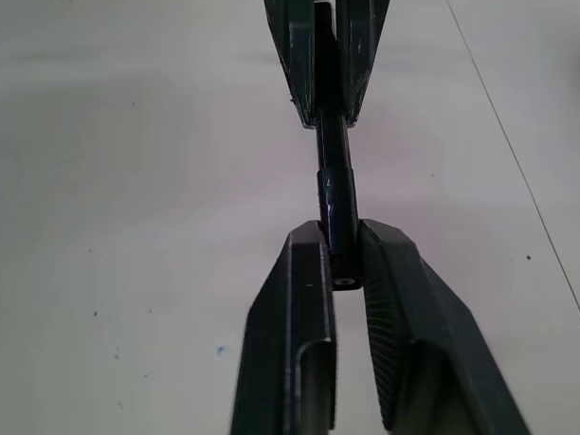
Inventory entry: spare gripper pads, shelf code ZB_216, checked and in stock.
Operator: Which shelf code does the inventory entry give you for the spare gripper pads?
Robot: ZB_216
Operator: I want to know how far the surface at (334, 128) is from the camera. Round it.
Robot: 0.11 m
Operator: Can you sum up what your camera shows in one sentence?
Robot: Dark jaws at the bottom and dark finger-like parts at the top meet at a slim black object in front of a pale, speckled surface.
Operator: Depth of the point located at (340, 226) from the viewer? Round it.
Robot: 0.10 m
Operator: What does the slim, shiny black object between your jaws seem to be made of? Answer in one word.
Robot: Plastic
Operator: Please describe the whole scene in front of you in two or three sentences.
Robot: Dark gripper jaws reach up from the bottom of the view and meet a narrow, shiny black object. Another pair of dark, finger-like parts comes in from the top, around the other end of that object. Behind them is a pale, plain surface with scattered small specks and a thin dark line on the right.
